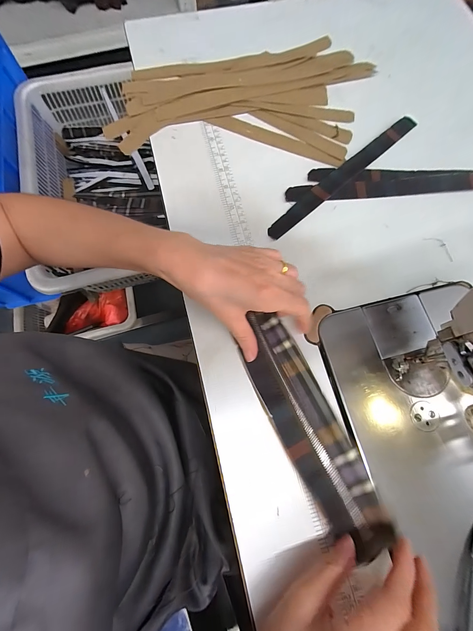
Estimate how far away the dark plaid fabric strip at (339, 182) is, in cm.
33.7
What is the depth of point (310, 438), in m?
0.243
